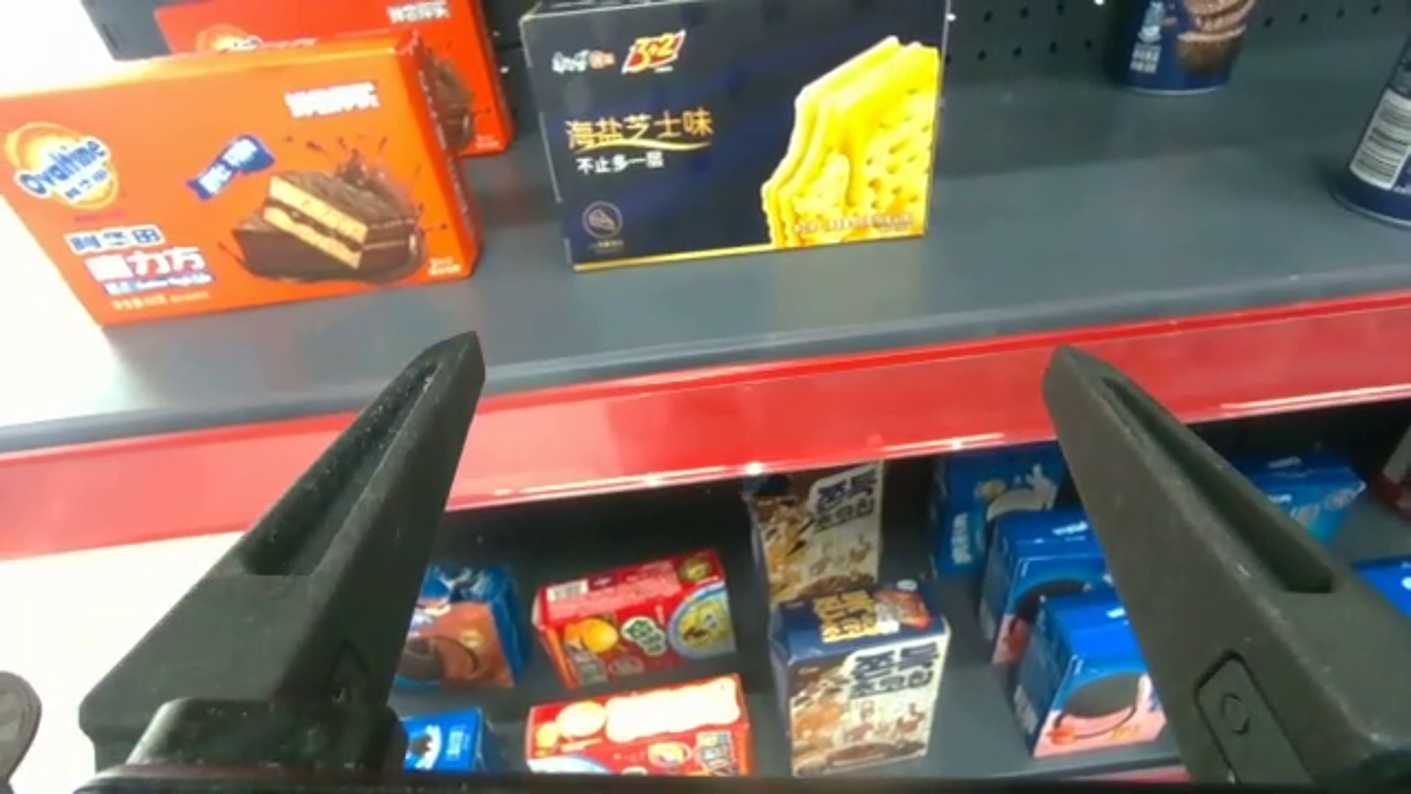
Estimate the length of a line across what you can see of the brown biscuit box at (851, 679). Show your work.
Real size ~ 11.2 cm
Opposite edges: (780, 692), (943, 663)
Size in the image = sqrt((943 - 780)**2 + (692 - 663)**2) = 166 px
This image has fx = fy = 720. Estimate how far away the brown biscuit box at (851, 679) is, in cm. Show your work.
Depth = focal length * real size / size in the image = 720 * 11.2 / 166 = 48.6 cm
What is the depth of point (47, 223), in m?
0.300
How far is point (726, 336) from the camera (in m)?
0.272
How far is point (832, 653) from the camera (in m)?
0.464
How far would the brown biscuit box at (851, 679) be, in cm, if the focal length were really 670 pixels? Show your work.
Depth = focal length * real size / size in the image = 670 * 11.2 / 166 = 45.2 cm
